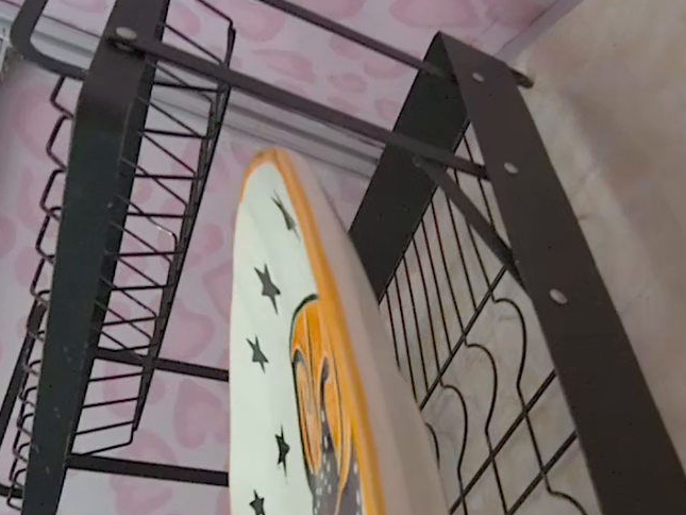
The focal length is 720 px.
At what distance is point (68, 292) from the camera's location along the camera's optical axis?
0.327 metres

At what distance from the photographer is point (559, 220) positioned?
34.7 centimetres

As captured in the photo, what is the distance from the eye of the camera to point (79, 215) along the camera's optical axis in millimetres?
306

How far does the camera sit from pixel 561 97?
451 millimetres

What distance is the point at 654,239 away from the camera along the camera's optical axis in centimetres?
32.7

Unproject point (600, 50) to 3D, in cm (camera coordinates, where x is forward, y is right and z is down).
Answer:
(42.2, 15.0, -10.7)

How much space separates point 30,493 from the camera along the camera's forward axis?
40.3 centimetres

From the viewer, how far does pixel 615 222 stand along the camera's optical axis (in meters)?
0.360

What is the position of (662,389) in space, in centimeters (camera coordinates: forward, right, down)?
(29.3, 14.0, 5.4)

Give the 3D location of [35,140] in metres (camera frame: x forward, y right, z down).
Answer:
(0.786, -0.300, -0.098)

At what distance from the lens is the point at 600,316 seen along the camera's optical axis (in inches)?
11.60

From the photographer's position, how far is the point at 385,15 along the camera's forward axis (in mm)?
612
